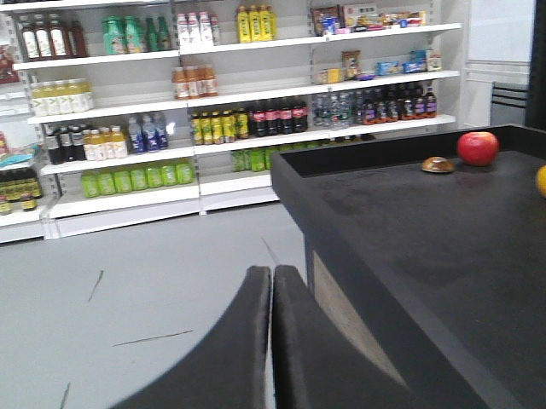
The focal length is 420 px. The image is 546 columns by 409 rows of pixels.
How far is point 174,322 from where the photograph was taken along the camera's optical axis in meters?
1.684

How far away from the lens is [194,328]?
1.633 m

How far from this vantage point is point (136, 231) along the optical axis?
8.386ft

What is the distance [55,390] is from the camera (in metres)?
1.390

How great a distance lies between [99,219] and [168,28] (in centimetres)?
127.0

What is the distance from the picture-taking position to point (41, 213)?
2558mm

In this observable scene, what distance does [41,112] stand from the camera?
243.4 cm

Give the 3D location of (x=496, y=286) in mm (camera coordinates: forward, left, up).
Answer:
(595, -318, -132)

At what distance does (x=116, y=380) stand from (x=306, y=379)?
1.557 meters

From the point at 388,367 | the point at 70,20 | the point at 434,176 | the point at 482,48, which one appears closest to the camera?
the point at 388,367

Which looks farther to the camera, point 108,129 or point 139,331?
point 108,129

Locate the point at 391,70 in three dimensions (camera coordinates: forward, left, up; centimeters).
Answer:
(296.1, -84.6, 85.8)

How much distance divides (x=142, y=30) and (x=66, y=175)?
108.3 cm

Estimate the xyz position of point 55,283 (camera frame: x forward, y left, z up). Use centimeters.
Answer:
(206.1, 103.6, -43.9)

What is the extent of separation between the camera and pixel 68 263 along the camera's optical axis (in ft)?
7.364

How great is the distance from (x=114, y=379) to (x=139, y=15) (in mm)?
2115

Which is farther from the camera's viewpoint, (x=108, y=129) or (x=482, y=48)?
(x=108, y=129)

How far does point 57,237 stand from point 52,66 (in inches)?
40.81

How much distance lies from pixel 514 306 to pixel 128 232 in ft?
7.654

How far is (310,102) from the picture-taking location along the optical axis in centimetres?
300.7

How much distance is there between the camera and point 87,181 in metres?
2.686

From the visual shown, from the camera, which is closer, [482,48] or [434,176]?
[434,176]

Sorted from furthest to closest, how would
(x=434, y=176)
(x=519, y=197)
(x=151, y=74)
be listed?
1. (x=151, y=74)
2. (x=434, y=176)
3. (x=519, y=197)
